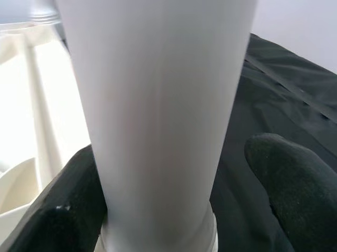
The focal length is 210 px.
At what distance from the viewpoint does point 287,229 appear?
68mm

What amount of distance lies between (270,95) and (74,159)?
282 mm

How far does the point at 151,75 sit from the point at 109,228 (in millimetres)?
54

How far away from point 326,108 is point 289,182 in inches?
10.06

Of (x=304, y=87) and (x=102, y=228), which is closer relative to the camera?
(x=102, y=228)

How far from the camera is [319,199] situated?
5.8 centimetres

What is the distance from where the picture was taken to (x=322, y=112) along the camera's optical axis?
0.850 feet

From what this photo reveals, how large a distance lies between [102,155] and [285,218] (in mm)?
61

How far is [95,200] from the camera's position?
0.207ft

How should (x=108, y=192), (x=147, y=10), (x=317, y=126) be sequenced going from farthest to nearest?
(x=317, y=126)
(x=108, y=192)
(x=147, y=10)

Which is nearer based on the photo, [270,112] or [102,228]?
[102,228]

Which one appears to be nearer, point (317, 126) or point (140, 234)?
point (140, 234)

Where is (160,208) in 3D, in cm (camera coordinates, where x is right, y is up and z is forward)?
(-0.3, -2.5, 6.3)

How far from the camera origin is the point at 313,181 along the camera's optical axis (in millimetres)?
61

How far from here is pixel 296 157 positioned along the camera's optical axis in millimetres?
70

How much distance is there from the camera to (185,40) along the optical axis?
1.85 inches

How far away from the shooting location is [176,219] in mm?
67

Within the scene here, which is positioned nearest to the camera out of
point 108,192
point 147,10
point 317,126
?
point 147,10

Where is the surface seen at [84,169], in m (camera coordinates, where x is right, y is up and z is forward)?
(-0.026, -0.014, 0.064)

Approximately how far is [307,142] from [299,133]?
15 mm

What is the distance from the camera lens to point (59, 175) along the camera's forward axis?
66 millimetres

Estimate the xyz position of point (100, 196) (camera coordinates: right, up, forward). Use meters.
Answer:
(-0.021, -0.022, 0.065)

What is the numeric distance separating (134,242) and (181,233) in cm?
1.6
